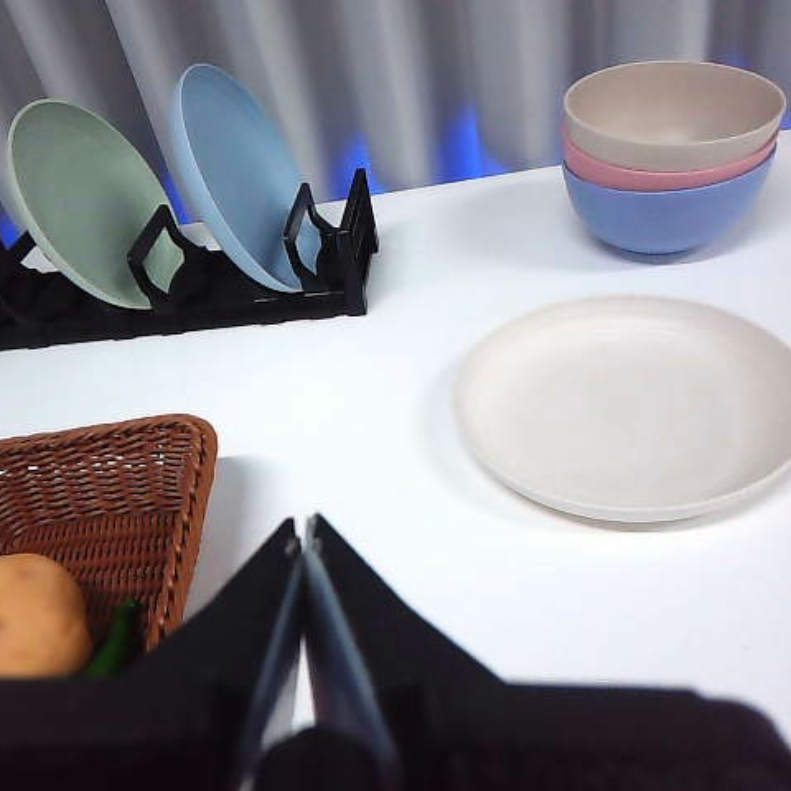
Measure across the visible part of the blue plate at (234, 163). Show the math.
Real size: about 16.1 cm
Edges: (181, 79), (285, 253)
Size in pixels = sqrt((285 - 181)^2 + (253 - 79)^2) = 203 px
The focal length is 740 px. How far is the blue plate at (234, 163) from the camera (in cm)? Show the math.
Distance = focal length * real size / size in pixels = 740 * 16.1 / 203 = 58.7 cm
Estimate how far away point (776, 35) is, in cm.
65.6
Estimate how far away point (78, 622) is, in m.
0.370
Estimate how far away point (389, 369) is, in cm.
55.7
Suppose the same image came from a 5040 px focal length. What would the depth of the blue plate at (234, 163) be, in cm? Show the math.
Distance = focal length * real size / size in pixels = 5040 * 16.1 / 203 = 399.7 cm
